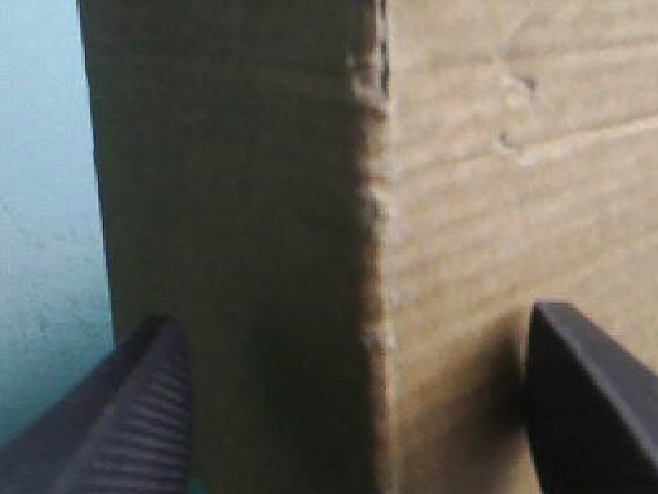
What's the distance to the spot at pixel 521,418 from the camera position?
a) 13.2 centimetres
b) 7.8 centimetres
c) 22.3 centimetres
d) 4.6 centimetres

a)

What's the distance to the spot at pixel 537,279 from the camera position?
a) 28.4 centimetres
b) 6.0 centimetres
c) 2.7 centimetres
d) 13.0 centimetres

d)

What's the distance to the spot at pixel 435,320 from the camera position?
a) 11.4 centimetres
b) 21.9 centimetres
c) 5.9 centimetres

a)

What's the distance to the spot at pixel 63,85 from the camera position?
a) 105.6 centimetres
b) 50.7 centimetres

b)

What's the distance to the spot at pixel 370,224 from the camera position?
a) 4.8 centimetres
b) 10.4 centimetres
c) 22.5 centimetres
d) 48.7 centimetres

b)

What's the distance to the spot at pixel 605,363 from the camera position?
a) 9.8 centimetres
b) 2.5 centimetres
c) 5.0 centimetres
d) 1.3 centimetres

a)

